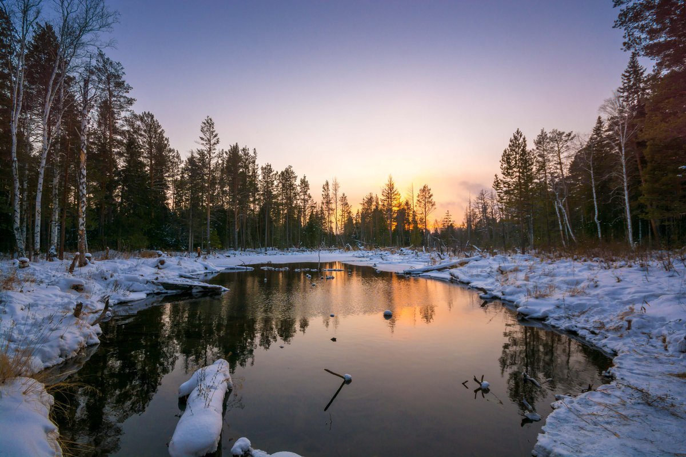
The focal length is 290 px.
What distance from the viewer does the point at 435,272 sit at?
76.6ft

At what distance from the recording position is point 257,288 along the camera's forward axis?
54.2 ft

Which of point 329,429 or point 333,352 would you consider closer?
point 329,429

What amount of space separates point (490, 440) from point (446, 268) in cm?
2032

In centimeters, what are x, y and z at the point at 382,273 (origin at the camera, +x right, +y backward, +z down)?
(323, -2400, 375)

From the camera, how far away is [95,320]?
8.37 meters

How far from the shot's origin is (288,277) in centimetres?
2164

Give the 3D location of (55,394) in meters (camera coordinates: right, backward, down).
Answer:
(-5.12, -5.18, 2.96)

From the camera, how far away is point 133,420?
14.7 feet

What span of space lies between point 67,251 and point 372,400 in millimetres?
27293

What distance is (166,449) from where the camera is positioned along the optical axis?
12.6ft

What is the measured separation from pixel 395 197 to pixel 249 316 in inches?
2104

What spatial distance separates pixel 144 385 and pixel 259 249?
42096mm

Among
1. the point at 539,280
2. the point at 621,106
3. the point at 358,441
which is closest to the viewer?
the point at 358,441

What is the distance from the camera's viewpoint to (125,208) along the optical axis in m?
27.6

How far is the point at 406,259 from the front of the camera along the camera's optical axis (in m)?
35.1

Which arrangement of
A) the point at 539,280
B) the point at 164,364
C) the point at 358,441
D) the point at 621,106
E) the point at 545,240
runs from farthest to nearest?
the point at 545,240 → the point at 621,106 → the point at 539,280 → the point at 164,364 → the point at 358,441

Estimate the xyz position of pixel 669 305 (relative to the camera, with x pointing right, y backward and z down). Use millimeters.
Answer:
(8327, -7422, 1978)

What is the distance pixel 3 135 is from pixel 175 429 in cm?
2350

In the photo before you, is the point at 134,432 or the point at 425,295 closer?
the point at 134,432

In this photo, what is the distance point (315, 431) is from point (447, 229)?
56560mm

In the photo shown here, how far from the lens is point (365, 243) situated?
222 feet

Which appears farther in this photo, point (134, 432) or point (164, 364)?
point (164, 364)
